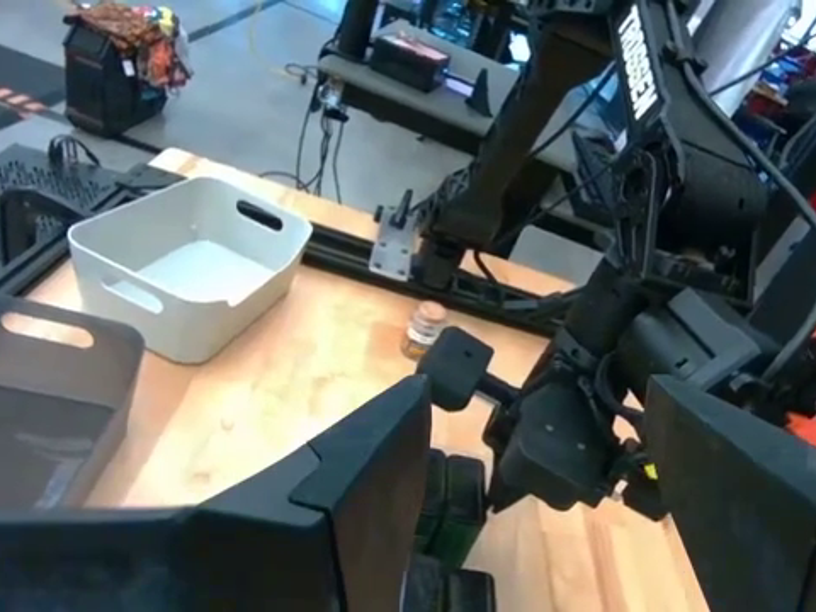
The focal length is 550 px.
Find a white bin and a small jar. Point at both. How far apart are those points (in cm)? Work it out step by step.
White bin: pixel (184, 255), depth ≈ 59.4 cm
Small jar: pixel (430, 315), depth ≈ 59.5 cm
Offset in the image plane ≈ 27.5 cm
Depth offset = 59.5 - 59.4 = 0.1 cm
Distance = √(offset in the image plane² + depth offset²) = √(27.5² + 0.1²) = 27.5 cm
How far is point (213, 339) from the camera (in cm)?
48.7
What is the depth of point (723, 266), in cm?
30.4
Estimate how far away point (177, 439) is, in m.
0.43
